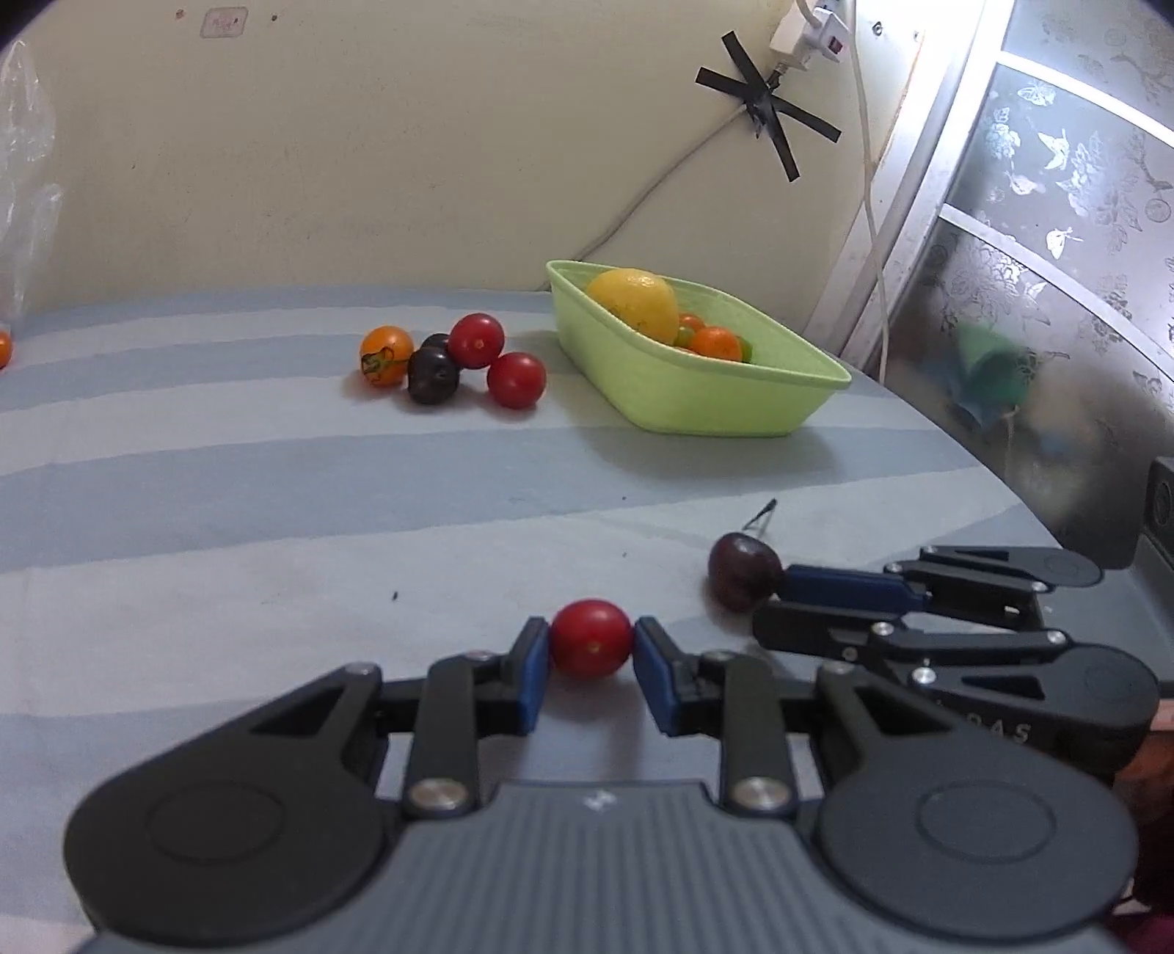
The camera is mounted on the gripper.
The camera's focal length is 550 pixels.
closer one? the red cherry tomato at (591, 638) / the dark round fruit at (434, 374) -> The red cherry tomato, it seems.
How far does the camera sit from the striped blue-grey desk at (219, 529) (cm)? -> About 15.7 cm from the camera.
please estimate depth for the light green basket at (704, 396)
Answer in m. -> I'd say 0.274 m.
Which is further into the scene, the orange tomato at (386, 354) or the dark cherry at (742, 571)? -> The orange tomato, by depth.
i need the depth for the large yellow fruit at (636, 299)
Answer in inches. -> About 12.0 in.
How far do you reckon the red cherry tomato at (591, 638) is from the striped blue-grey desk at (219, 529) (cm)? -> Best guess: 13.3 cm.
